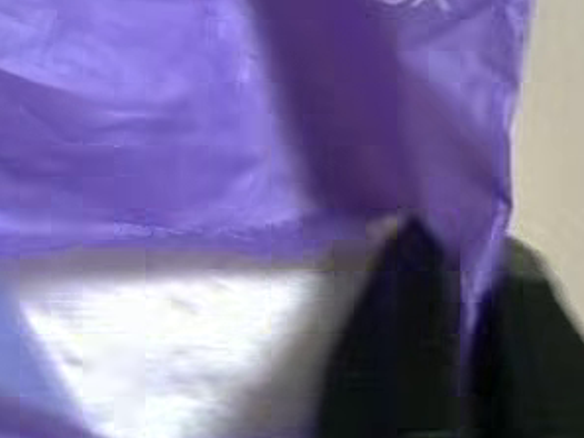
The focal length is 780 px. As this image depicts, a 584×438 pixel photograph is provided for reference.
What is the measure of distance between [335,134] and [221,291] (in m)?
0.026

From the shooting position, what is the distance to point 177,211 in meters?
0.108

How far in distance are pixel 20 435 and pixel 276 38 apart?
0.199 feet

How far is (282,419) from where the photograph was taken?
0.103m

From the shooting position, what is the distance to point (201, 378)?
0.335ft

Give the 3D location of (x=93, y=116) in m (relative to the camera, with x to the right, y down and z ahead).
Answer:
(-0.026, -0.013, 0.105)

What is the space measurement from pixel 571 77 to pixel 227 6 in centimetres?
7.5

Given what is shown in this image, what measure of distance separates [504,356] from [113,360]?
51 mm

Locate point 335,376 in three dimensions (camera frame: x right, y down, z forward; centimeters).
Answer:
(0.4, 1.6, 7.9)

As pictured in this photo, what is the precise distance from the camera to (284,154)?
0.365 feet

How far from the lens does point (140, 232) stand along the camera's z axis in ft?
0.352

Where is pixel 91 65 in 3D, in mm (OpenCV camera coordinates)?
(-26, -20, 106)

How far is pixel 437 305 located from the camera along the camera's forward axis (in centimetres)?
8.0

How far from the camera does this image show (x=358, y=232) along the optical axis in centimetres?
10.8

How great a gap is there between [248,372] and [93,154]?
0.035 m

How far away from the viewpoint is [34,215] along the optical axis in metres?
0.107

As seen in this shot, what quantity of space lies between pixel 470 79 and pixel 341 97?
19mm

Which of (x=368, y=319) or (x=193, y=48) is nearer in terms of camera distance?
(x=368, y=319)

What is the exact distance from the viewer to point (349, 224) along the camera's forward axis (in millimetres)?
109
